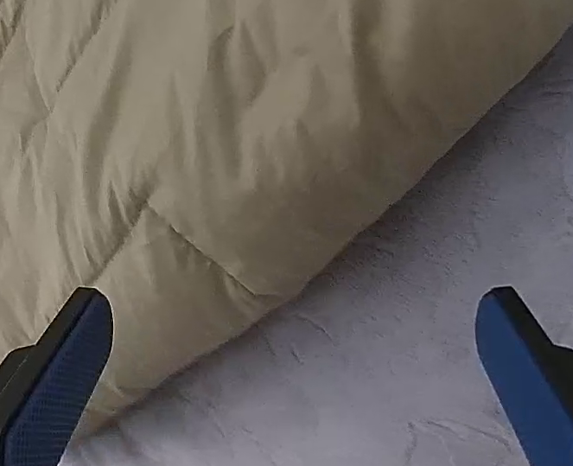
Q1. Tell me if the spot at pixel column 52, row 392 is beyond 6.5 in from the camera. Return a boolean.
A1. false

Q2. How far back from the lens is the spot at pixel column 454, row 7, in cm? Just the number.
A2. 10.6

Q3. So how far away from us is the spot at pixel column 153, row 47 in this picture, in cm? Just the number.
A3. 16.3

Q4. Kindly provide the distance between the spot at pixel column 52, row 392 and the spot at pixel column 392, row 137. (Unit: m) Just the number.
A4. 0.096

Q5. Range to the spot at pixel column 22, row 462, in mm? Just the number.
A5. 70

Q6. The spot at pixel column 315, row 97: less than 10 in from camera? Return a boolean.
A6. true

